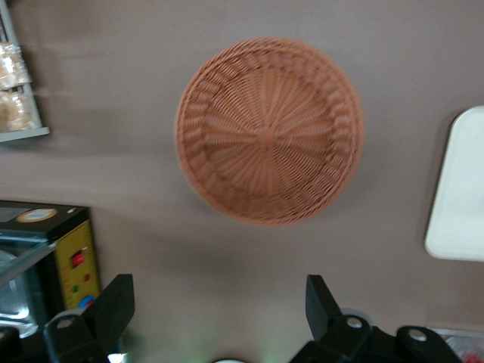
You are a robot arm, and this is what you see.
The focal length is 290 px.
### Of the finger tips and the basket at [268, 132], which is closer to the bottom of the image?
The finger tips.

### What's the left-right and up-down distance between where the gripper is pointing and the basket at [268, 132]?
56 mm right, 85 mm up.

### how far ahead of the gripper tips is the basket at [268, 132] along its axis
353 mm.

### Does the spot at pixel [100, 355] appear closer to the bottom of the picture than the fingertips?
Yes.

